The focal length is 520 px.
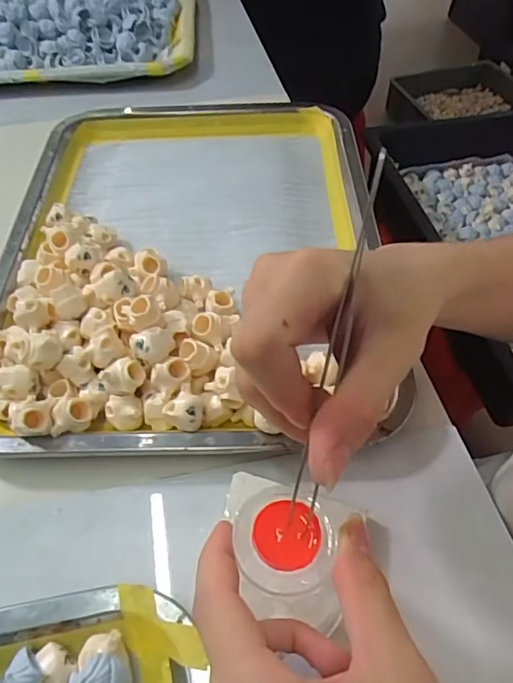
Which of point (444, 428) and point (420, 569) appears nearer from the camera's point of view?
point (420, 569)

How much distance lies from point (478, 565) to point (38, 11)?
732 millimetres

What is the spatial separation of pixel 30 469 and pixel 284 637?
172mm

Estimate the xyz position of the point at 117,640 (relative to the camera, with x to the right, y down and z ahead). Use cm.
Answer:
(-5.8, 12.5, 21.5)

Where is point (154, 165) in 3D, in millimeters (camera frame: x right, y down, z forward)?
(-91, -156, 467)

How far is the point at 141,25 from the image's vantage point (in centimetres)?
59.9

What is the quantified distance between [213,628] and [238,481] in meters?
0.108

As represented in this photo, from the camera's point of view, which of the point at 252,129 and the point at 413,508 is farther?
the point at 252,129

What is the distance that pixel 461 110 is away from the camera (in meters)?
1.851

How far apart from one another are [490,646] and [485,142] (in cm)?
70.9

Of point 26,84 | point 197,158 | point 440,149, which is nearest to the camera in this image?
point 197,158

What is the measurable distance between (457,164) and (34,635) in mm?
768

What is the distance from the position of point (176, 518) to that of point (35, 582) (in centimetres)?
7.4

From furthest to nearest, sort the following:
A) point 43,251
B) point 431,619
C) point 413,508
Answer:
point 43,251 → point 413,508 → point 431,619

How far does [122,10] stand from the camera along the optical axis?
0.613 metres

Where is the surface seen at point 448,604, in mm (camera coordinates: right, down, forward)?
(87, 120, 238)

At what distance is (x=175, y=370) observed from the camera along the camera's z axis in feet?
0.943

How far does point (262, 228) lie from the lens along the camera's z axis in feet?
1.306

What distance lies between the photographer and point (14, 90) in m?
0.579

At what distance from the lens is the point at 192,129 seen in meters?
0.498

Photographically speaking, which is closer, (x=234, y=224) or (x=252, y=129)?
(x=234, y=224)

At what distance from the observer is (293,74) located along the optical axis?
3.206 feet

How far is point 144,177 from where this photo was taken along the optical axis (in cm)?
45.6
